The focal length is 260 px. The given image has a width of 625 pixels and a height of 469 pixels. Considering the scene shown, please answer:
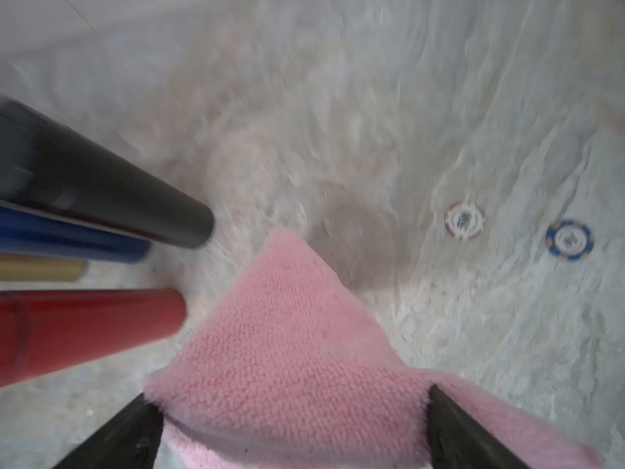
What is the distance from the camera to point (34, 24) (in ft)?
1.38

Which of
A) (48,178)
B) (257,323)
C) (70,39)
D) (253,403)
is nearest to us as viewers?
(253,403)

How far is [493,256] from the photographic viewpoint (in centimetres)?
30.4

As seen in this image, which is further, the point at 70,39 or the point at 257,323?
the point at 70,39

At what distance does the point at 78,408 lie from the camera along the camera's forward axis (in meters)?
0.34

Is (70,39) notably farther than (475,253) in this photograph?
Yes

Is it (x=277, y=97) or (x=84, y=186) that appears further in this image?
(x=277, y=97)

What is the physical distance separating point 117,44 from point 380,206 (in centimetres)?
47.6

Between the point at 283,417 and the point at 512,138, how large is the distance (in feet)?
1.19

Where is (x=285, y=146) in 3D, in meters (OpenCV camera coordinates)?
(-0.038, -0.107, 0.350)

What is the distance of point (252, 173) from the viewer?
350mm

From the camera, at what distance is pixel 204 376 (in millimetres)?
84

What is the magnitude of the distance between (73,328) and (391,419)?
259 mm

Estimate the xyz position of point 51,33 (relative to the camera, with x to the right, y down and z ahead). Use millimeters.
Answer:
(-451, -324, 430)

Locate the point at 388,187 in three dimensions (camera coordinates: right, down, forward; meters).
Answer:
(0.088, -0.051, 0.327)

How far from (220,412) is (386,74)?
14.81 inches

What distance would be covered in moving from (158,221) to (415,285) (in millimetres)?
291

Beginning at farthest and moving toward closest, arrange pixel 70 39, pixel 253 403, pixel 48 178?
pixel 70 39 > pixel 48 178 > pixel 253 403

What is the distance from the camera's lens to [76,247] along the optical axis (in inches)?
10.86

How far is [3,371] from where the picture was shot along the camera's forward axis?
0.15 meters

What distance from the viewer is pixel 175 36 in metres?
0.40

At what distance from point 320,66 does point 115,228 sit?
307 millimetres

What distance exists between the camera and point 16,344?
161mm
